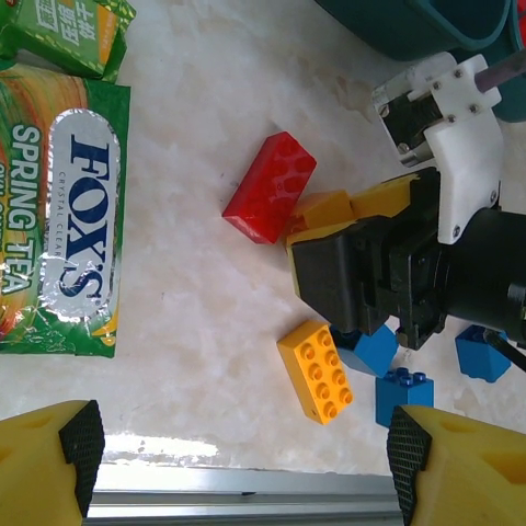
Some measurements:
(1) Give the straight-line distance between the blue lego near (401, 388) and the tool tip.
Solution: Roughly 26.8 cm.
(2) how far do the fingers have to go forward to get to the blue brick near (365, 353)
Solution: Approx. 17.0 cm.
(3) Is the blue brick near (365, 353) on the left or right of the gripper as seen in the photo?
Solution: That's right.
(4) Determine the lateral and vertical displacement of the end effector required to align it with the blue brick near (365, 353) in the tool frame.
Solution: The gripper should go 8.2 cm right and 11.0 cm down.
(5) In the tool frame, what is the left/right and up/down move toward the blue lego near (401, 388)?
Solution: The in-plane displacement from the gripper axis to the blue lego near (401, 388) amounts to 11.8 cm right and 15.4 cm down.
